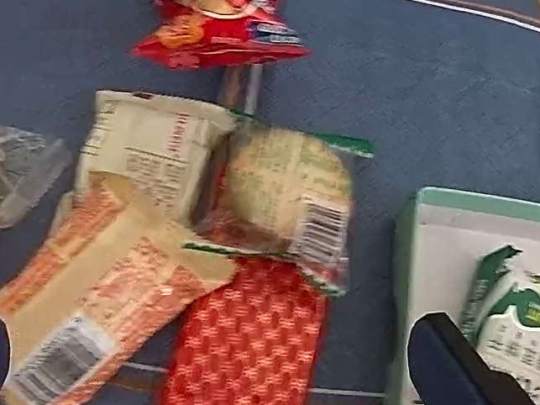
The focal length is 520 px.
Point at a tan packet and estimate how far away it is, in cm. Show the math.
Position in the image: (116, 270)
Opposite edges: (37, 252), (134, 351)
Size in pixels = sqrt((134 - 37)^2 + (351 - 252)^2) = 139 px
Actual size ≈ 4.9 cm
Distance from the camera = focal length * actual size / size in pixels = 520 * 4.9 / 139 = 18.3 cm
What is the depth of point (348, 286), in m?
0.208
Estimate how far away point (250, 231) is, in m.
0.187
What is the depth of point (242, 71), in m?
0.254
